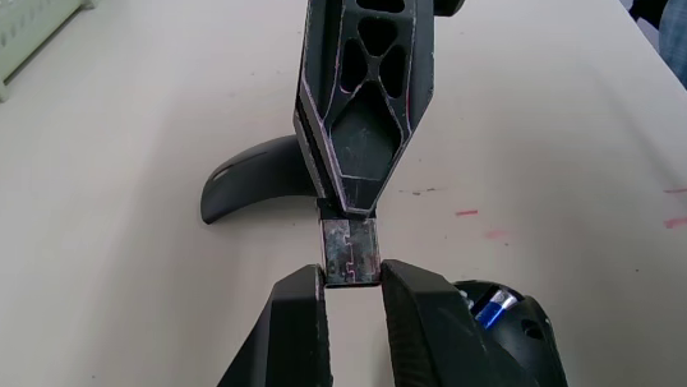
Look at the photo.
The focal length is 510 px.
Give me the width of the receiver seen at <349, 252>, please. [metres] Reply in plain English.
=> The receiver seen at <349, 252> measures 0.011 metres across.
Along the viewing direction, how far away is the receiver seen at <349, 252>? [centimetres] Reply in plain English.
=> Measured from the camera, the receiver seen at <349, 252> is 9.9 centimetres away.
